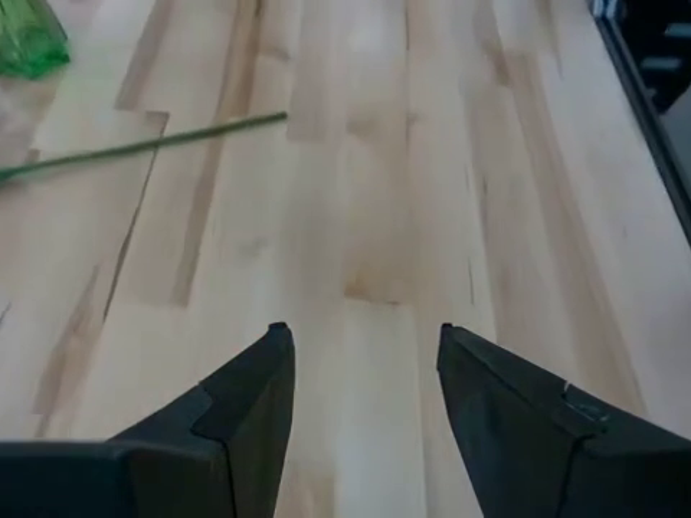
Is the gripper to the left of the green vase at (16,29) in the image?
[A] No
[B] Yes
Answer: [A] No
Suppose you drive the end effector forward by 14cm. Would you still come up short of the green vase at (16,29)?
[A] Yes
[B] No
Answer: [A] Yes
